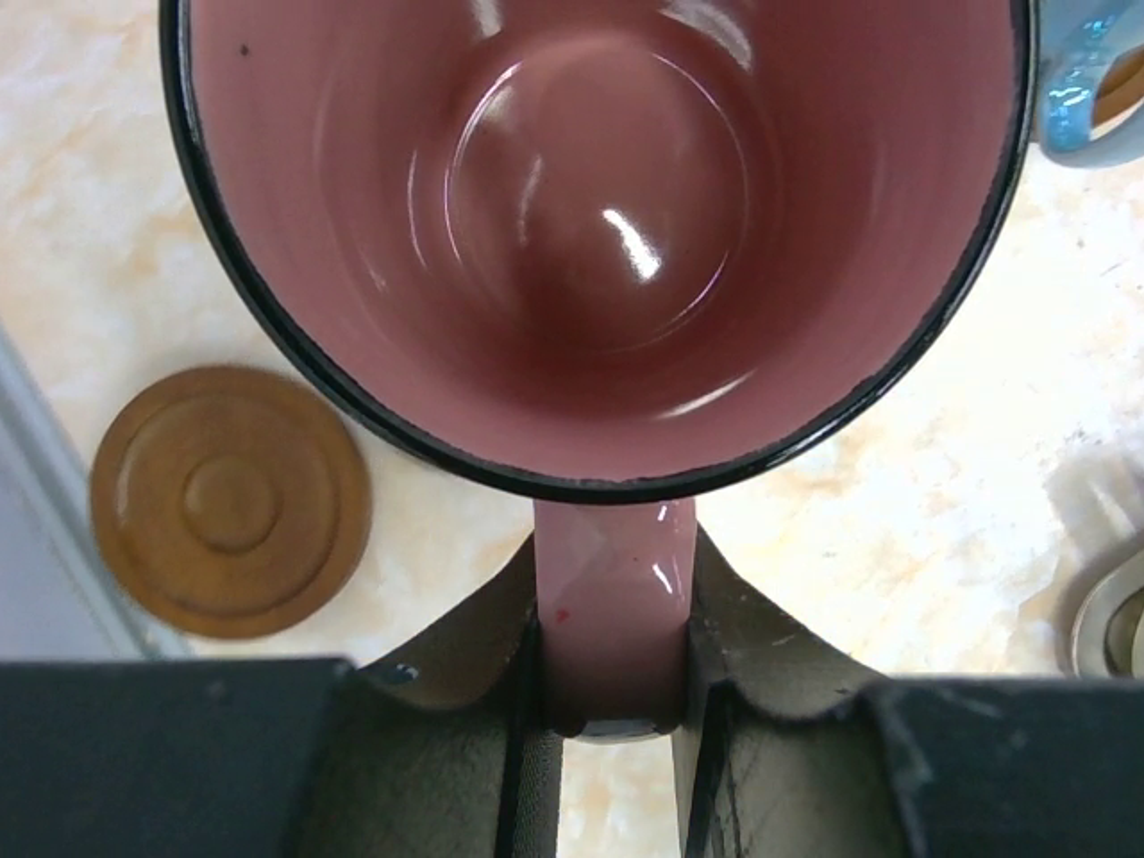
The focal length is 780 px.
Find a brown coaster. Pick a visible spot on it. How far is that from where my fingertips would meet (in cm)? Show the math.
Where the fingertips would meet: pixel (620, 529), depth ~ 14.9 cm
Brown coaster: pixel (231, 481), depth ~ 30.6 cm
Ahead = object depth - fingertip depth = 30.6 - 14.9 = 15.7 cm
Right of the fingertips ~ -15.5 cm
Down from the fingertips ~ 0.2 cm
Straight-line distance = sqrt(ahead**2 + right**2 + down**2) = sqrt(15.7**2 + (-15.5)**2 + 0.2**2) = 22.1 cm
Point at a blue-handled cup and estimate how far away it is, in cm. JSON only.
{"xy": [1078, 54], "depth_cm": 25.6}
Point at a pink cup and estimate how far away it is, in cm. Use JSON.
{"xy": [605, 224], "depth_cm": 14.5}
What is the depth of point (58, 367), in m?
0.31
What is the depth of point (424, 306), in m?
0.12
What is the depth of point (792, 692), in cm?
6.6
